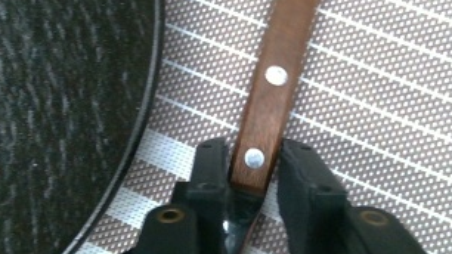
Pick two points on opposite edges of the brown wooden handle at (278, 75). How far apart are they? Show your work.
Physical size ≈ 1.2 cm
Edge pixels: (256, 69), (297, 80)
Size in pixels = √((297 − 256)² + (80 − 69)²) = 42 px
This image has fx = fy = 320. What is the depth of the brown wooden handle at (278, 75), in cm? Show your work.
Distance from the camera = focal length × physical size ÷ size in pixels = 320 × 1.2 ÷ 42 = 9.1 cm
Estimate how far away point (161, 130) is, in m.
0.117
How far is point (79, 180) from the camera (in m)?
0.097
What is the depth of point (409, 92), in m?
0.112
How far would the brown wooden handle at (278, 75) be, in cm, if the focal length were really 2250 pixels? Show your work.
Distance from the camera = focal length × physical size ÷ size in pixels = 2250 × 1.2 ÷ 42 = 64.3 cm
